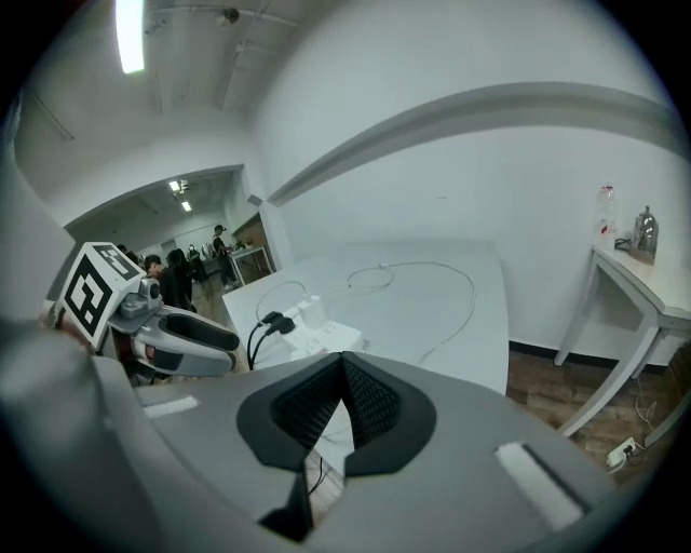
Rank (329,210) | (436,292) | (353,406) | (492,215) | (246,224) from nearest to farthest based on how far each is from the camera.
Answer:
(353,406) → (436,292) → (492,215) → (329,210) → (246,224)

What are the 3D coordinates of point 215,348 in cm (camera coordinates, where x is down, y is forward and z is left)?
(7.7, 13.1, 13.3)

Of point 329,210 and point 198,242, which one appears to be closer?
point 329,210

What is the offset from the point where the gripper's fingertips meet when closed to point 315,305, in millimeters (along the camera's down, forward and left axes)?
(9, 201, 50)

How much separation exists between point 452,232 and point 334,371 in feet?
3.461

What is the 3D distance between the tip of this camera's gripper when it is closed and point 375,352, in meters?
0.189

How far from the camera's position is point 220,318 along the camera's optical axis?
7.362 ft

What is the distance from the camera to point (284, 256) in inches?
101.87

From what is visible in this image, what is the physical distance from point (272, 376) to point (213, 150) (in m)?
3.019

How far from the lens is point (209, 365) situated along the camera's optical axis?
11.7 centimetres

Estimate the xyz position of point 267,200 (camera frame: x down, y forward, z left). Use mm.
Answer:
(-1131, 2254, 1214)

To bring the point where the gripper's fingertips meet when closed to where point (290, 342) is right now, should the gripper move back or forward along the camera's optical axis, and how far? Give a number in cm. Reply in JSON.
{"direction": "forward", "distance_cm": 17.8}

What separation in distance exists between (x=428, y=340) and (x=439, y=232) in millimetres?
885

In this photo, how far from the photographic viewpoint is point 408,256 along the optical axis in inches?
27.28

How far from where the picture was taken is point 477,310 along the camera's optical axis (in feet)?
0.923

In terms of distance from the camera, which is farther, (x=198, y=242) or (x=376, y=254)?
(x=198, y=242)

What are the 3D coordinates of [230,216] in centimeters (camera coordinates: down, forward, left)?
(-179.9, 437.4, 365.1)

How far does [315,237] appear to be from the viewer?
192.2 cm

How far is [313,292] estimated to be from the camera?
1.824 feet

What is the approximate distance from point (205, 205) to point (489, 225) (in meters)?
6.701

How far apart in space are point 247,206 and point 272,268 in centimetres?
150.1

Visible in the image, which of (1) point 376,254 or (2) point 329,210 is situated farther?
(2) point 329,210

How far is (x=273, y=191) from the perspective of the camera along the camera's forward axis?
196.5 centimetres

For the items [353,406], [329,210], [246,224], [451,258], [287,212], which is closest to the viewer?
[353,406]

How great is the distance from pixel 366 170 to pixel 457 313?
119.7 centimetres

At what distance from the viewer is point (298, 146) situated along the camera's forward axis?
130.0 cm

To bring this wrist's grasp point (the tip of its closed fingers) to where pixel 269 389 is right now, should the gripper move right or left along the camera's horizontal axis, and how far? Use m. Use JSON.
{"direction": "left", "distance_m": 0.026}
